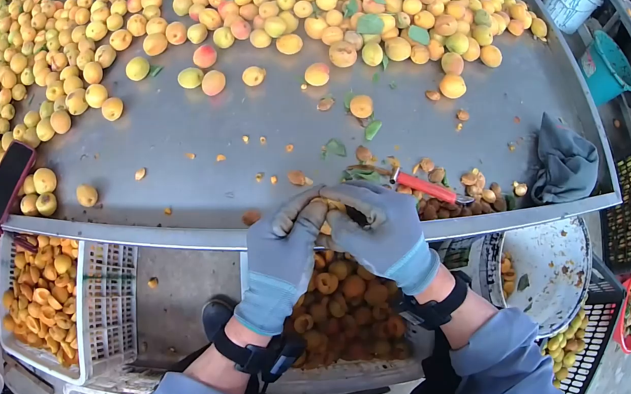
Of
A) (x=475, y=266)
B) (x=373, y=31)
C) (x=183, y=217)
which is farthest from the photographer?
(x=475, y=266)

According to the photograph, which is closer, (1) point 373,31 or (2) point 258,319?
(2) point 258,319

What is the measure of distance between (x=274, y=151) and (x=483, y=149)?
36.0 centimetres

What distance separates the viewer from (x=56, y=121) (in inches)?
17.10

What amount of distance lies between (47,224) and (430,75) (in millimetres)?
727

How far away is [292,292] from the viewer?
291 millimetres

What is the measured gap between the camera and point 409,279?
0.976ft

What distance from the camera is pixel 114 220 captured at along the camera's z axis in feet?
1.395

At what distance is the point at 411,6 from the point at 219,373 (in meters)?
0.621

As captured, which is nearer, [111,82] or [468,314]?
[468,314]

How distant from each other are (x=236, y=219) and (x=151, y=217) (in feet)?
0.457

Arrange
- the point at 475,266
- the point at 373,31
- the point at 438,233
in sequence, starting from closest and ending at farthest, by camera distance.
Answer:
1. the point at 438,233
2. the point at 373,31
3. the point at 475,266

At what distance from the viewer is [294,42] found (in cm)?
49.0

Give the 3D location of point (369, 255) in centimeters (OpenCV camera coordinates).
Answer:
(5.2, 5.7, 29.5)

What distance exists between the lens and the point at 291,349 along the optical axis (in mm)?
328

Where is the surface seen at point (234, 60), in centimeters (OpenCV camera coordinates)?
(-14.8, -25.1, 52.2)

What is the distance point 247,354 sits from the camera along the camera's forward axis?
0.935 feet

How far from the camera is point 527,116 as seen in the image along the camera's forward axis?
0.511 metres

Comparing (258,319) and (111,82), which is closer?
(258,319)

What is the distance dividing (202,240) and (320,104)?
276mm

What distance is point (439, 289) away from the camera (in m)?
0.297

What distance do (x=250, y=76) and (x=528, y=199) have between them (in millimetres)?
520

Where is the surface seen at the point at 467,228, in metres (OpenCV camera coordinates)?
(0.208, 0.048, 0.391)
